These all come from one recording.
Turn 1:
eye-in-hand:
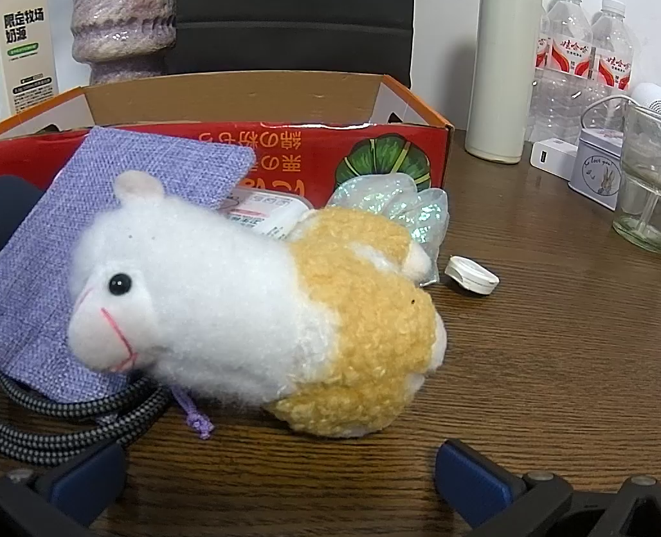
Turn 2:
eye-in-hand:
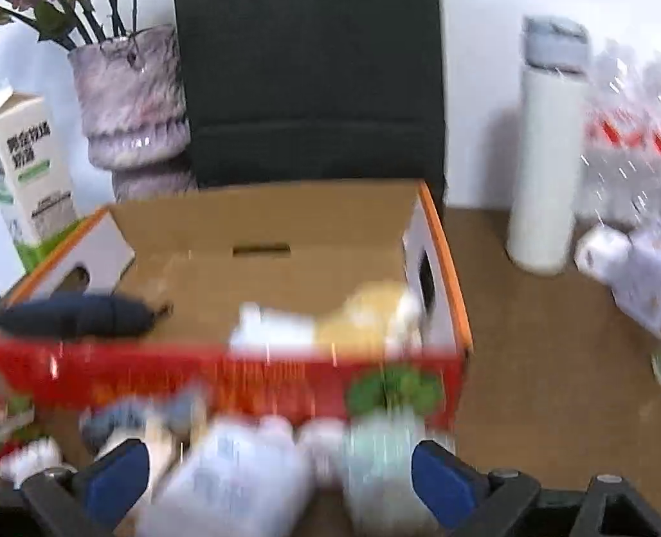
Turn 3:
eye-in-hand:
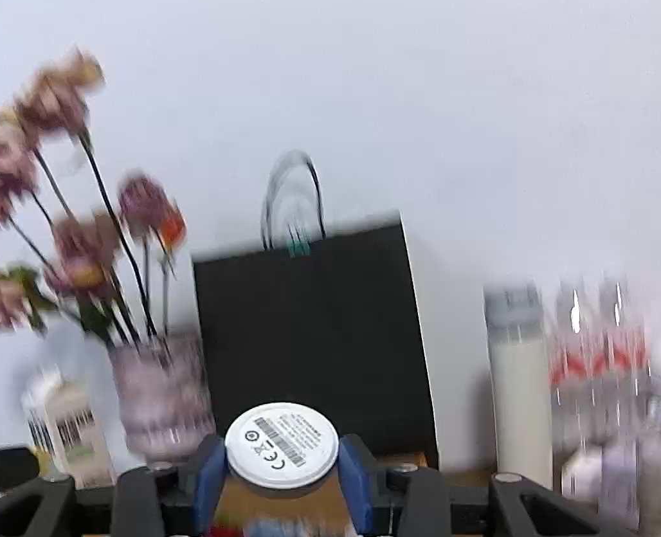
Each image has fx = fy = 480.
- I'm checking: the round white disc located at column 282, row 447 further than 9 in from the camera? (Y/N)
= N
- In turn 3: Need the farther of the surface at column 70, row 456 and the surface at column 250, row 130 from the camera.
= surface at column 250, row 130
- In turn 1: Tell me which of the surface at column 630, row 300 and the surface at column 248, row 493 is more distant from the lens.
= surface at column 630, row 300
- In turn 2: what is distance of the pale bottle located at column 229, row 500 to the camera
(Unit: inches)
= 7.7
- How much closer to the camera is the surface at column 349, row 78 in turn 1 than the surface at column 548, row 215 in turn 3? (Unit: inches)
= 4.3
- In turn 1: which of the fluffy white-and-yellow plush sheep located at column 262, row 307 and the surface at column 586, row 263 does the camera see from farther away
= surface at column 586, row 263
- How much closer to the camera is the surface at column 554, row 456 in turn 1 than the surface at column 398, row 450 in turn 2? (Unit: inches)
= 2.2
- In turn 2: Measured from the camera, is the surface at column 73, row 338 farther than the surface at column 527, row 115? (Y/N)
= N
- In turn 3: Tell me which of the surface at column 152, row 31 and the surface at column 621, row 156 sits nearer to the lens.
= surface at column 621, row 156
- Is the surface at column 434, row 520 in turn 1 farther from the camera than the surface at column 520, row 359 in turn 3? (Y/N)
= N
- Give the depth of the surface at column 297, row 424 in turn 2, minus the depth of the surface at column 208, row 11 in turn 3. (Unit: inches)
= -13.6
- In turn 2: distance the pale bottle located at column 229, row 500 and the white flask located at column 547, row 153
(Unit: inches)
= 13.9
